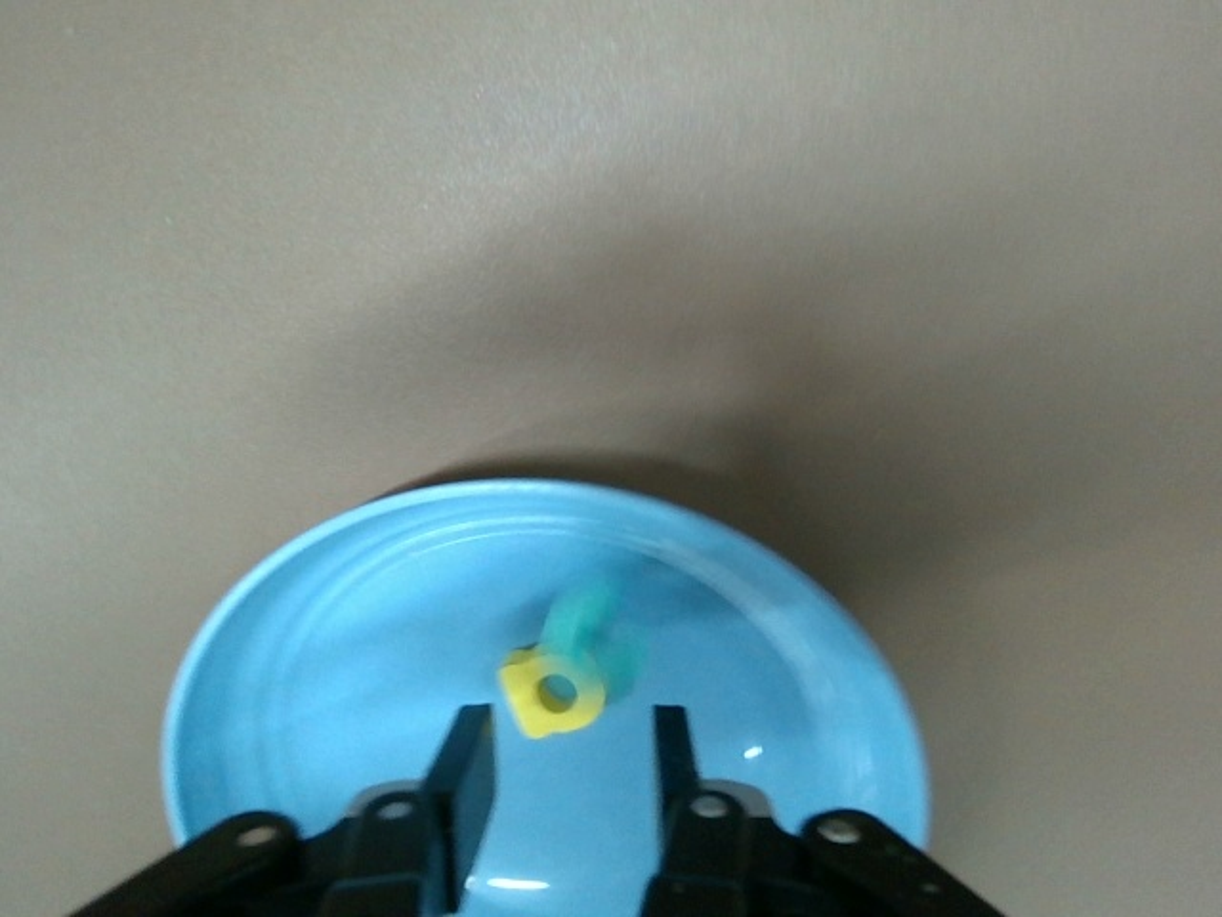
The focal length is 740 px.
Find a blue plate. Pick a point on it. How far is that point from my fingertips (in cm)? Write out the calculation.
Where the fingertips would meet: at (570, 746), depth ≈ 16.4 cm
Blue plate: at (325, 679), depth ≈ 20.0 cm
Ahead = object depth - fingertip depth = 20.0 - 16.4 = 3.6 cm
Right of the fingertips ≈ -6.9 cm
Down from the fingertips ≈ -0.5 cm
Distance = √(ahead² + right² + down²) = √(3.6² + (-6.9)² + (-0.5)²) = 7.8 cm
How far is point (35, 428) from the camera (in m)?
0.189
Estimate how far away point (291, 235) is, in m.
0.170
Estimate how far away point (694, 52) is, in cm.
15.3
